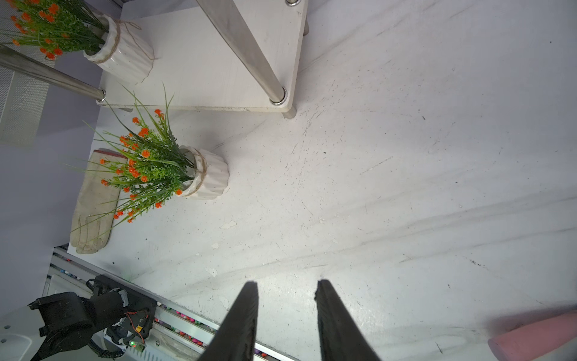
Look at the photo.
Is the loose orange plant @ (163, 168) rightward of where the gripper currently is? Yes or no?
No
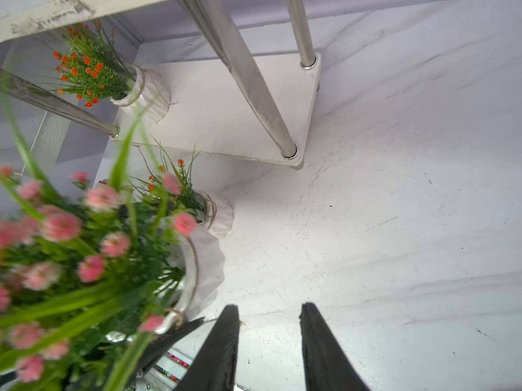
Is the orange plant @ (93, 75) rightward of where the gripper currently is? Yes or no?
No
